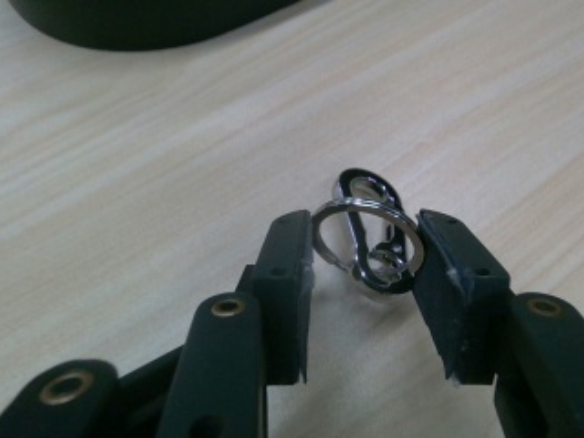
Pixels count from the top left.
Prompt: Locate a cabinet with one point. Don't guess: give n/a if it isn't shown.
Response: n/a

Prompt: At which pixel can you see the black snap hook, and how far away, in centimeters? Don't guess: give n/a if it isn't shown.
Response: (x=360, y=174), 12.4 centimeters

